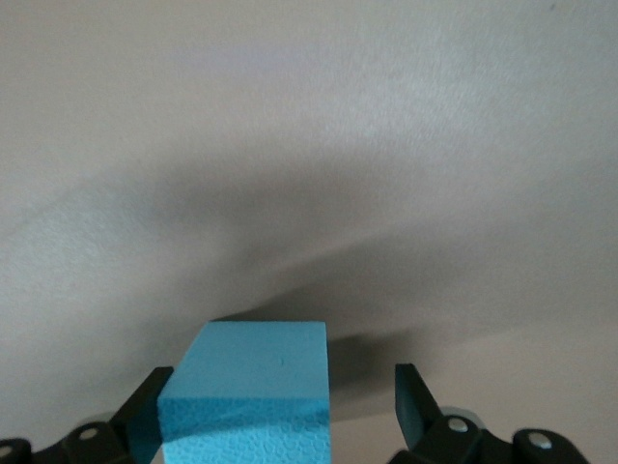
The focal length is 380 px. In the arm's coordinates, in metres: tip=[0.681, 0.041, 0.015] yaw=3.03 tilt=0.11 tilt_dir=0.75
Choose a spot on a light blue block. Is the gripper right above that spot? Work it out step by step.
Light blue block: pixel (253, 387)
Where the gripper would land: (286, 369)
Gap right in the image ~ -0.007 m
Gap up in the image ~ 0.014 m (as if seen from straight overhead; perspective puts the point's pixel below the landing spot)
Image right, in the arm's axes = (cos(yaw), sin(yaw)) = (cos(3.03), sin(3.03)) = (-0.994, 0.111)
Image up, in the arm's axes = (-sin(yaw), cos(yaw)) = (-0.111, -0.994)
Move = gap right * image right + gap up * image up = -0.007 * (-0.994, 0.111) + 0.014 * (-0.111, -0.994) = (0.005, -0.015) m
Target = tip + move = (0.681, 0.041) + (0.005, -0.015) = (0.686, 0.026) m
Distance to move = sqrt(0.005**2 + (-0.015)**2) = 0.016 m
Lined up (within 0.02 m)? 0.016 < 0.02, so yes
